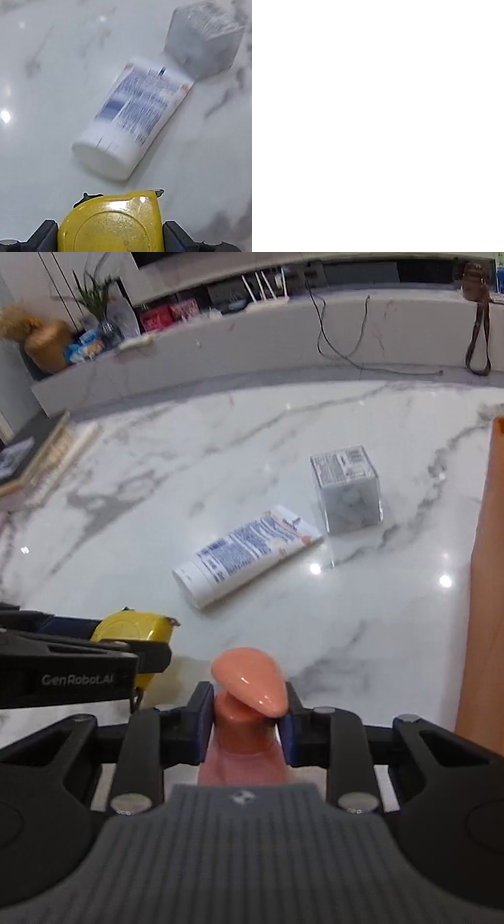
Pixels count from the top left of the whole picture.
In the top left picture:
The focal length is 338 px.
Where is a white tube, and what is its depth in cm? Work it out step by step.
Location: (134, 118)
Opposite edges: (105, 100), (157, 135)
Size in the image = √((157 - 105)² + (135 - 100)²) = 63 px
Real size ≈ 4.3 cm
Distance from the camera = focal length · real size / size in the image = 338 · 4.3 / 63 = 23.1 cm
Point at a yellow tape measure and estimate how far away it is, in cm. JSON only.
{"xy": [112, 247], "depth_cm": 13.6}
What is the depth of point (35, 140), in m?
0.239
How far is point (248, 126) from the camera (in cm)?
25.4
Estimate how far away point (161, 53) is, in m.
0.294
